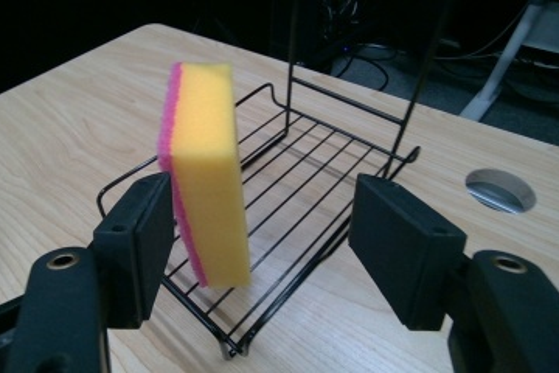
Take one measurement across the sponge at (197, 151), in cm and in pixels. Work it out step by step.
Physical size ≈ 12.0 cm
Endpoints: (189, 64), (211, 285)
Size in the image = √((211 − 189)² + (285 − 64)²) = 222 px
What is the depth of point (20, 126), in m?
0.399
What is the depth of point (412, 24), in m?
1.459
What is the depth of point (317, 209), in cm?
28.1
